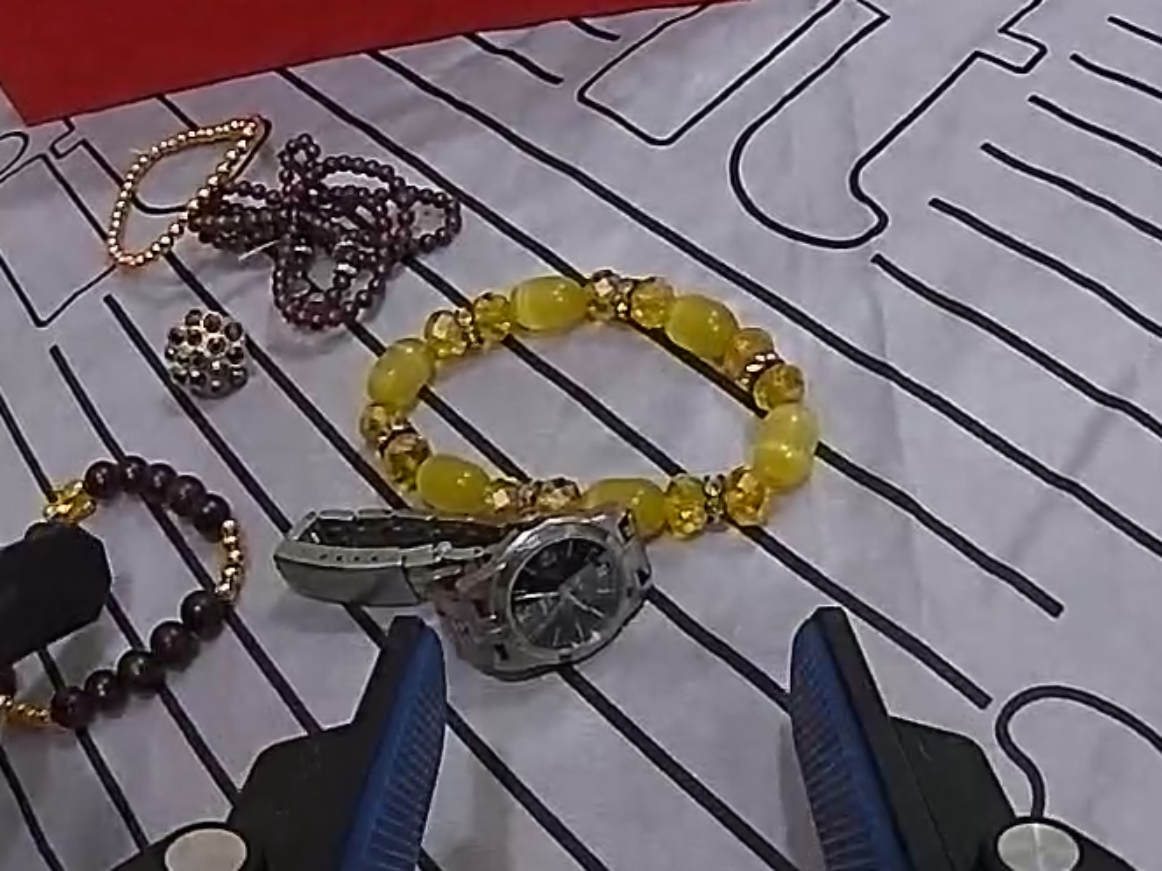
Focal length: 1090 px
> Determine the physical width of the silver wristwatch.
23 millimeters, roughly.
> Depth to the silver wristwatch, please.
The camera is 161 millimeters from the silver wristwatch.
